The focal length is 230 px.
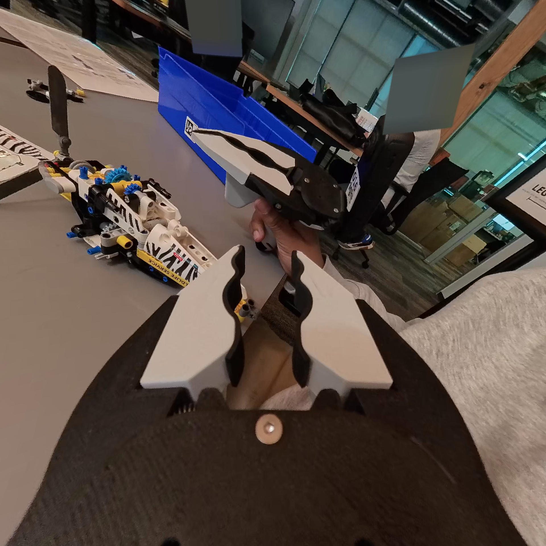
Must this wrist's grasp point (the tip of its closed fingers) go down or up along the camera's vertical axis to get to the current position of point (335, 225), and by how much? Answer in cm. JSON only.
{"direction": "up", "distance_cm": 3.6}

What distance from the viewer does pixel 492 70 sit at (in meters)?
1.830

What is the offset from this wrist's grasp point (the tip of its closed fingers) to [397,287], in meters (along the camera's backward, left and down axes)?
(-2.157, -1.257, 0.156)

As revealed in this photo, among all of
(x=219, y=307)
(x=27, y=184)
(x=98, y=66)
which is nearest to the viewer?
(x=219, y=307)

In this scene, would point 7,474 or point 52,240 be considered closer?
point 7,474

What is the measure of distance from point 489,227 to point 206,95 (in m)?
5.845

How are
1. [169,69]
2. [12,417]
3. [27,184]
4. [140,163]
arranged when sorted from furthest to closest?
1. [169,69]
2. [140,163]
3. [27,184]
4. [12,417]

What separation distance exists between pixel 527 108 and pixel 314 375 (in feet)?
22.364

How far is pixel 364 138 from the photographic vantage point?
1.378 metres

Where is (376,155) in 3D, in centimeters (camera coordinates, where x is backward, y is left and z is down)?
(-18.4, -8.3, -9.5)

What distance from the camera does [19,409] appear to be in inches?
4.62

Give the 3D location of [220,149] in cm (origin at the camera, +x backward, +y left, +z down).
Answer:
(-20.3, 4.7, -10.9)

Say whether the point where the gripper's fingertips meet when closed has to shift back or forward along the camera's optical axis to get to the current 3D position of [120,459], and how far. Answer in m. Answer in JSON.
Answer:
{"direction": "back", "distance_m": 0.107}

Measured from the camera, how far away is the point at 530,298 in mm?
218

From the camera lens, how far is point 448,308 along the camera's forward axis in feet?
0.858

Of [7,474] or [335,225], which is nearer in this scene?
[7,474]

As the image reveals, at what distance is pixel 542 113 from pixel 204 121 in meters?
6.605

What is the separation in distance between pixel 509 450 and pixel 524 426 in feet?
0.071

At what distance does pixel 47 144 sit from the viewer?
0.842 feet

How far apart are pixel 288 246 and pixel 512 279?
23.9cm

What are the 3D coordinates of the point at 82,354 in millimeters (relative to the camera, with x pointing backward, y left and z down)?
(-145, 121, 51)

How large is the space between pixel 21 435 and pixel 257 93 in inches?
214.54

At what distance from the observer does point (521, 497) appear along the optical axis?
129 mm

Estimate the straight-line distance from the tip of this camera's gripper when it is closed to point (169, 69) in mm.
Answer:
481

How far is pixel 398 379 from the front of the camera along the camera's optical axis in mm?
64

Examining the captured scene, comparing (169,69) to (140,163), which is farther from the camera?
(169,69)

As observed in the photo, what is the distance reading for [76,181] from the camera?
0.178 metres
